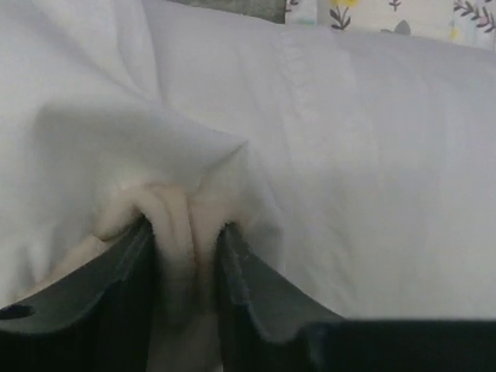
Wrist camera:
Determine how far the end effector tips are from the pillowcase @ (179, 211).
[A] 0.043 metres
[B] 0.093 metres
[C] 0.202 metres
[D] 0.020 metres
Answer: [D] 0.020 metres
